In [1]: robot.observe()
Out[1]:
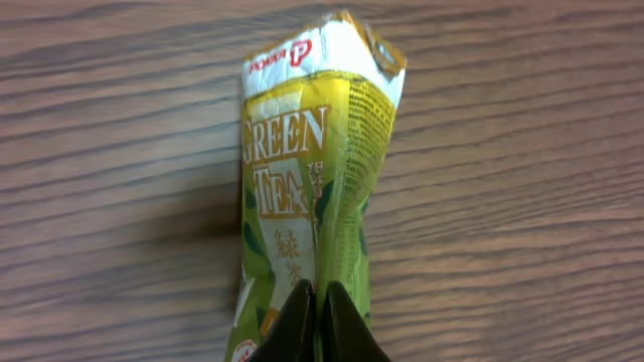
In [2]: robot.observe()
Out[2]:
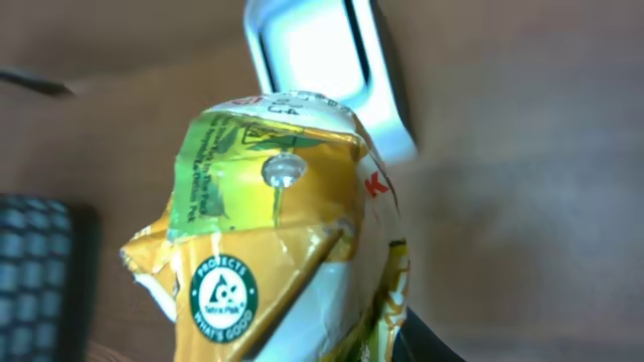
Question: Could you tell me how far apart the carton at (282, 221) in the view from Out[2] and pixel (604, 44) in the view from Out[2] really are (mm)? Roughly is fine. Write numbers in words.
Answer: Two hundred forty-four millimetres

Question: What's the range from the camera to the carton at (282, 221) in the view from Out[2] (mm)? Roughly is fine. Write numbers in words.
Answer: Fifty-seven millimetres

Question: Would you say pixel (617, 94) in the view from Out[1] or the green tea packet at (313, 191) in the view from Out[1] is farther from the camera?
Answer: Pixel (617, 94) in the view from Out[1]

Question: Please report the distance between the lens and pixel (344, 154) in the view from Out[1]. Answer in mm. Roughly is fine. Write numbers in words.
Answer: Ninety-two millimetres

